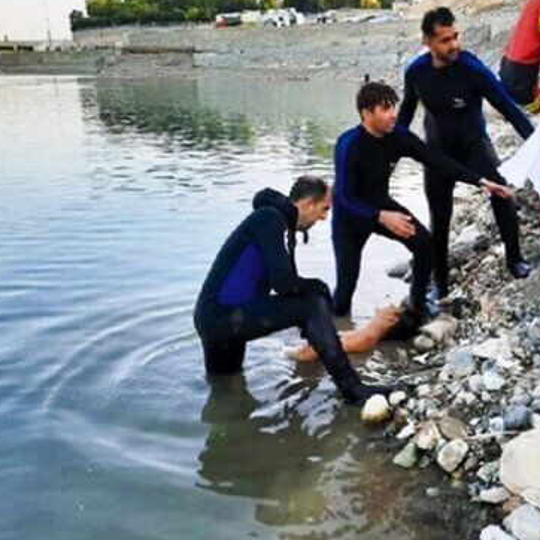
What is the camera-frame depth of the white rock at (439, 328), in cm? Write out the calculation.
Opposite edges: (426, 337), (456, 319)
Actual span across the line of sight ≈ 26.9 cm
Span in pixels = √((456 - 426)² + (337 - 319)²) = 35 px
Focal length ≈ 840 px
Depth = focal length · actual span / span in pixels = 840 · 26.9 / 35 = 645.6 cm
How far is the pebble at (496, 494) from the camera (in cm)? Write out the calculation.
Opposite edges: (477, 496), (511, 495)
Actual span across the line of sight ≈ 16.3 cm
Span in pixels = √((511 - 477)² + (496 - 495)²) = 34 px
Depth = focal length · actual span / span in pixels = 840 · 16.3 / 34 = 402.7 cm
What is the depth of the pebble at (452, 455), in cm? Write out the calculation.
Opposite edges: (464, 440), (440, 467)
Actual span across the line of sight ≈ 19.1 cm
Span in pixels = √((464 - 440)² + (467 - 440)²) = 36 px
Depth = focal length · actual span / span in pixels = 840 · 19.1 / 36 = 445.7 cm
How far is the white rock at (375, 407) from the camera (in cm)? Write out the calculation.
Opposite edges: (361, 409), (390, 409)
Actual span across the line of sight ≈ 18.2 cm
Span in pixels = 390 - 361 = 29 px
Depth = focal length · actual span / span in pixels = 840 · 18.2 / 29 = 527.2 cm
